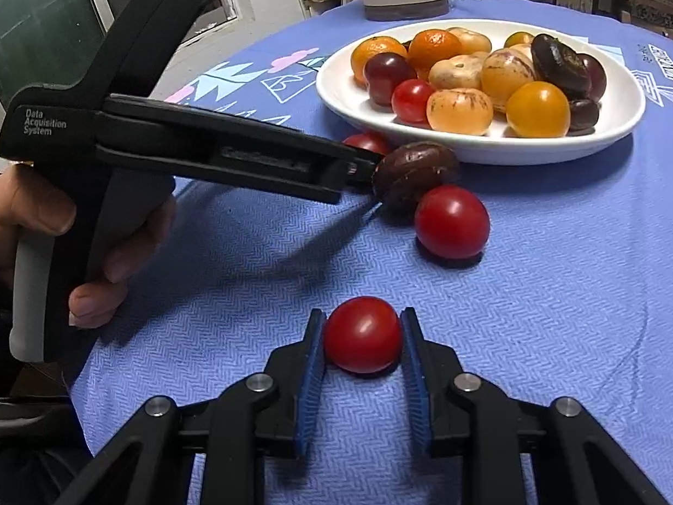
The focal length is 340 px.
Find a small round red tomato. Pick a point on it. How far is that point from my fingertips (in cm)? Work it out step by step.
Where the fingertips would meet: pixel (363, 329), depth: about 12.9 cm
Small round red tomato: pixel (364, 332), depth: about 10.6 cm
Ahead = object depth - fingertip depth = 10.6 - 12.9 = -2.3 cm
Right of the fingertips: about 0.0 cm
Down from the fingertips: about -0.6 cm
Total distance = sqrt(ahead^2 + right^2 + down^2) = sqrt((-2.3)^2 + 0.0^2 + (-0.6)^2) = 2.4 cm
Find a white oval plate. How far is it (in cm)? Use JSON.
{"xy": [622, 105], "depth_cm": 17.1}
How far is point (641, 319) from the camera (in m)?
0.104
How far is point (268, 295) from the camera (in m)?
0.151
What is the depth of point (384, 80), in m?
0.213
